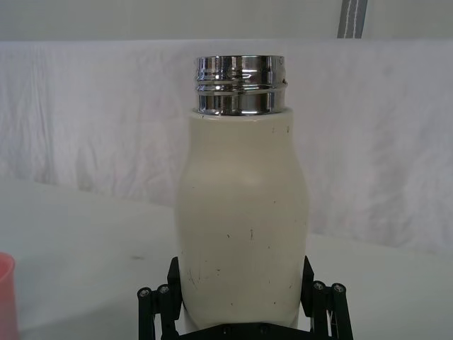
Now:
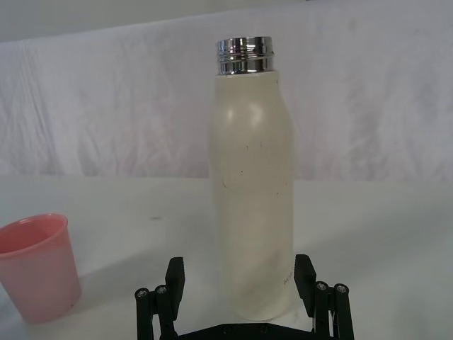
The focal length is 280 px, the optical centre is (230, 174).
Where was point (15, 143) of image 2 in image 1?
[15, 143]
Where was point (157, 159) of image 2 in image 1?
[156, 182]
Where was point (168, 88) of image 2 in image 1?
[178, 111]
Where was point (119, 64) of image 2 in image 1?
[131, 79]
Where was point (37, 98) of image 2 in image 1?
[43, 101]
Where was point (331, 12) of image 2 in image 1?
[366, 54]
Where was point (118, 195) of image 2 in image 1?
[105, 220]
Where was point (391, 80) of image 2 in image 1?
[426, 136]
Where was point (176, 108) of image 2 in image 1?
[184, 132]
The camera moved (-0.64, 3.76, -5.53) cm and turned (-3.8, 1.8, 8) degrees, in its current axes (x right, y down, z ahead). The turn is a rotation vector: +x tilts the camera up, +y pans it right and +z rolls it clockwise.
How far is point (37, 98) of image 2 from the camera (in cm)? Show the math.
Same point in image 1: (43, 101)
Lens distortion: small
Corrected for the turn = (43, 101) rotated by (3.8, -1.8, -8) degrees = (17, 108)
Parallax in x = 17 - 37 = -20 px
Pixels from centre = 17 - 230 = -213 px
Depth = (focal length * move right - pixels from centre * move ahead) / parallax = (280 * (-0.64) - (-213) * (-5.53)) / (-20) = (-179.2 - 1177.89) / (-20) = -1357.09 / (-20) = 67.9 cm
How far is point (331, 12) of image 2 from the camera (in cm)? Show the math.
Same point in image 1: (366, 54)
Lens distortion: small
Corrected for the turn = (366, 54) rotated by (3.8, -1.8, -8) degrees = (340, 15)
Parallax in x = 340 - 331 = 9 px, too small to triangulate
Estimated depth ~ 47.2 cm
